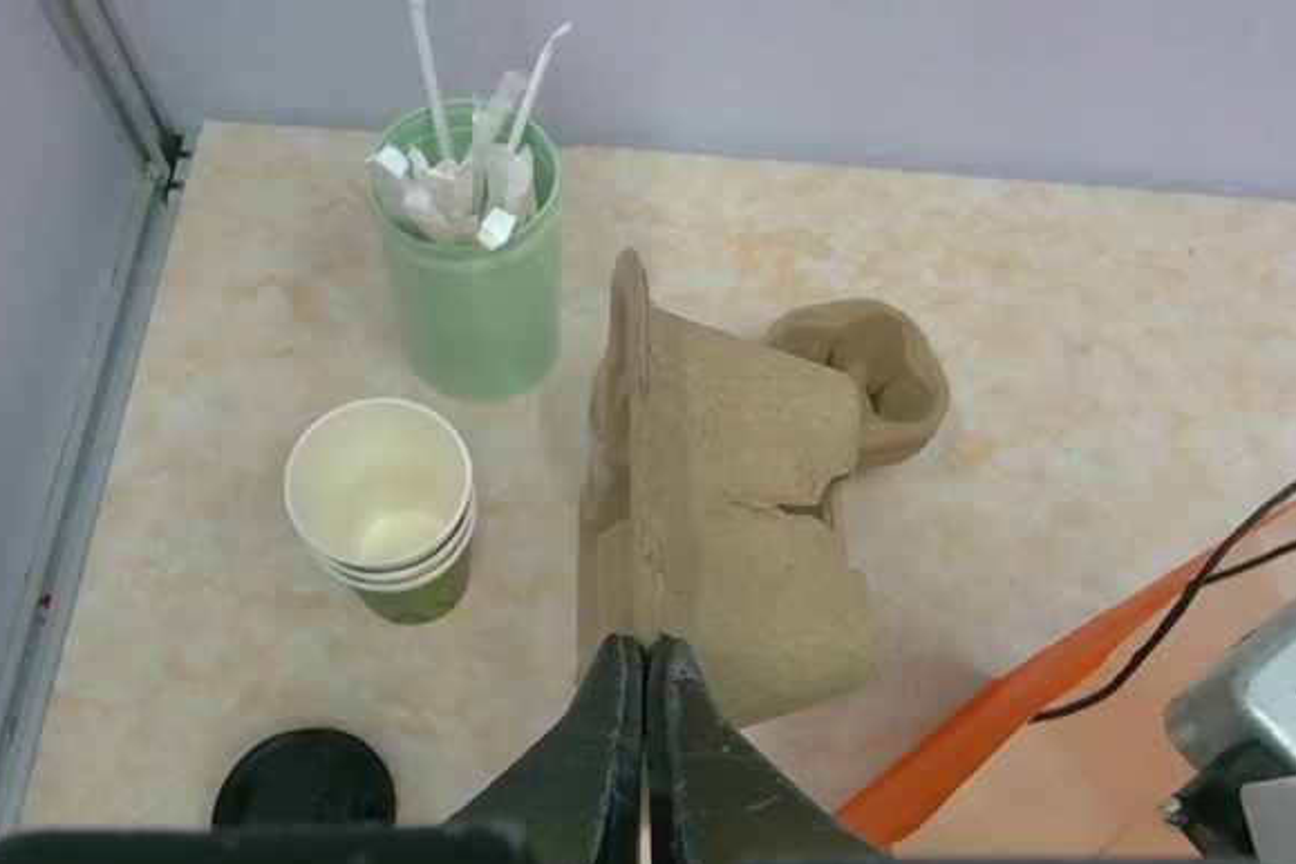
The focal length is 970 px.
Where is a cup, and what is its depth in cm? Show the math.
Pixel: (379, 471)
Edges: (287, 511), (475, 511)
Size in the image = 475 - 287 = 188 px
Physical size ~ 9.0 cm
Distance from the camera = focal length * physical size / size in the image = 970 * 9.0 / 188 = 46.4 cm
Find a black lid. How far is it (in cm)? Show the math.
Pixel: (307, 777)
Edges: (228, 778), (389, 774)
Size in the image = sqrt((389 - 228)**2 + (778 - 774)**2) = 161 px
Physical size ~ 8.4 cm
Distance from the camera = focal length * physical size / size in the image = 970 * 8.4 / 161 = 50.6 cm
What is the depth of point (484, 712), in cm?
56.6
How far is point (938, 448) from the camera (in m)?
0.662
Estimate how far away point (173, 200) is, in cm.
71.1
